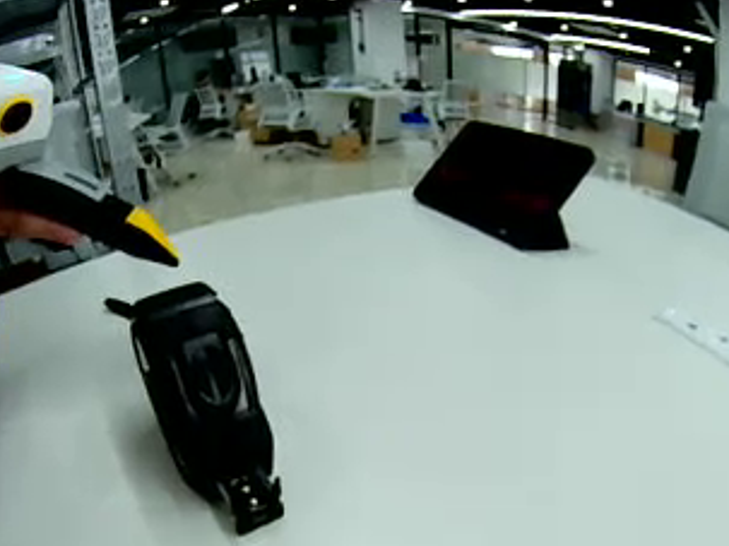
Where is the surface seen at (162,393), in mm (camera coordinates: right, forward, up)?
(-90, 209, -51)

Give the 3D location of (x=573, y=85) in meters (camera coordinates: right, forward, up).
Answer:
(2.460, 5.431, 2.359)

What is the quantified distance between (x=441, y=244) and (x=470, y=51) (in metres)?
5.714

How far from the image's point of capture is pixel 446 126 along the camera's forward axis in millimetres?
4835

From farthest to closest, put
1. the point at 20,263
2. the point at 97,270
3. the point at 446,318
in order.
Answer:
the point at 20,263 > the point at 97,270 > the point at 446,318

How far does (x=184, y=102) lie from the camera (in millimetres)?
4684

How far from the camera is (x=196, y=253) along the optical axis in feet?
1.678

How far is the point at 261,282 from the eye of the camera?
442mm

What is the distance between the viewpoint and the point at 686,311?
17.57 inches

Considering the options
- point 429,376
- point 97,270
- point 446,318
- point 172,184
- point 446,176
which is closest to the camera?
point 429,376

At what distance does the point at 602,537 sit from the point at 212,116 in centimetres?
513.0

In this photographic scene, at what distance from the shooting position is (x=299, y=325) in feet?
1.209

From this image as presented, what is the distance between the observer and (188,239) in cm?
55.7

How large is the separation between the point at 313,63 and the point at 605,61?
3.392 metres

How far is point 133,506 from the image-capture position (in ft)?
0.677

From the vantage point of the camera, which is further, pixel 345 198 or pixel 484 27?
pixel 484 27

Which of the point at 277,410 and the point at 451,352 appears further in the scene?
the point at 451,352

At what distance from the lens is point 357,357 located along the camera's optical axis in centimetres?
33.3

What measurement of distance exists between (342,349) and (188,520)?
6.47 inches

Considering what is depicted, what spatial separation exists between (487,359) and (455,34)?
19.626ft

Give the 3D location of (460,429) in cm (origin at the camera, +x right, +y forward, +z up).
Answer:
(5.5, 26.9, -8.4)

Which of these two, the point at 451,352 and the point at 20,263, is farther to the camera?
the point at 20,263

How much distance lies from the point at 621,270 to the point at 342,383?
38.2 cm
